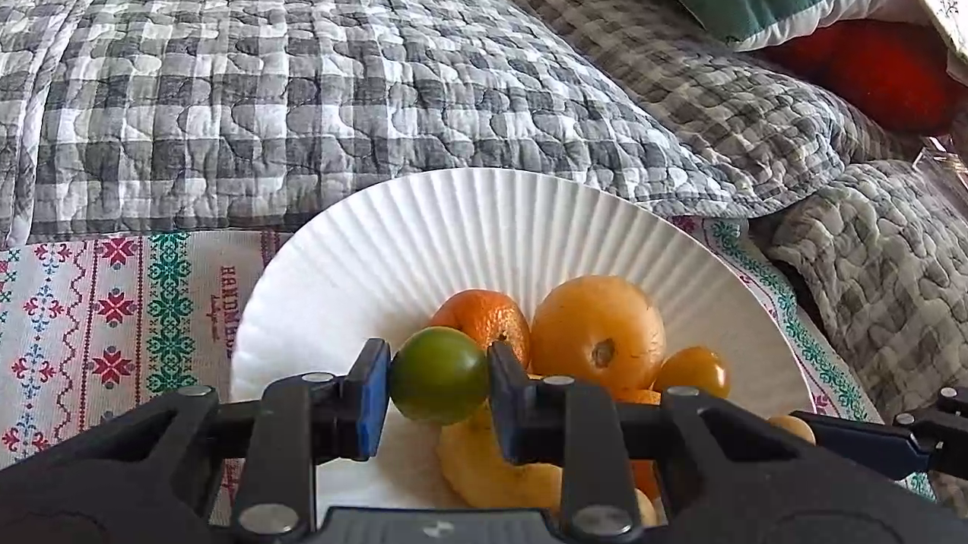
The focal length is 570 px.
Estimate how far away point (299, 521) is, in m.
0.060
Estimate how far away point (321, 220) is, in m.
0.209
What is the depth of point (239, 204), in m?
0.236
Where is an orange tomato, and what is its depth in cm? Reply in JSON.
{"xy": [599, 330], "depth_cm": 18.8}
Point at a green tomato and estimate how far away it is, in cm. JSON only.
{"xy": [439, 371], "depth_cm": 14.0}
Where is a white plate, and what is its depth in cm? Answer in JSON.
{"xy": [371, 265], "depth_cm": 21.1}
